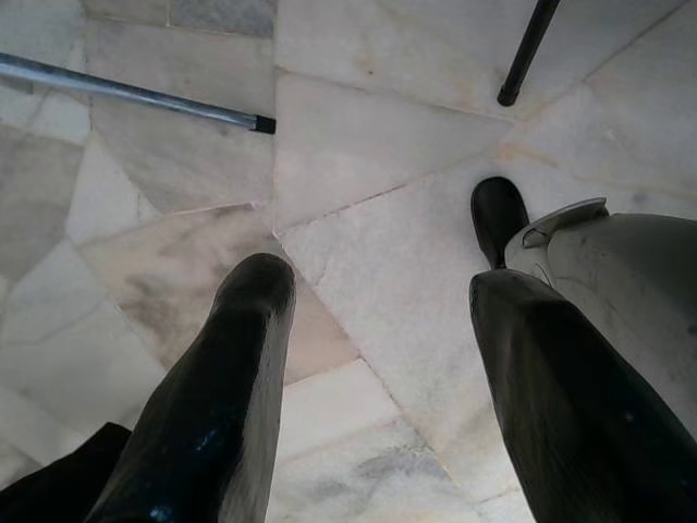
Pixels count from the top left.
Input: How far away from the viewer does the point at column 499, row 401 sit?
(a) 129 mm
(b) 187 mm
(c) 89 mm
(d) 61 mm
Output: c
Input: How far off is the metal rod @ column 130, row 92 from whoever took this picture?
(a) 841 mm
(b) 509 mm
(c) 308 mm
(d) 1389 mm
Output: b
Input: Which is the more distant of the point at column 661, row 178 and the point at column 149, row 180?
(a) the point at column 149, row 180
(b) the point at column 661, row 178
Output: a
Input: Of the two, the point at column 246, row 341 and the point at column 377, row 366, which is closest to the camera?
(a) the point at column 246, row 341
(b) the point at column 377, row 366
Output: a
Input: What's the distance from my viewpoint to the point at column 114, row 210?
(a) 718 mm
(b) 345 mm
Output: a
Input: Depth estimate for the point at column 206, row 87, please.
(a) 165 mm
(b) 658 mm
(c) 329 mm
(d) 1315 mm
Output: b
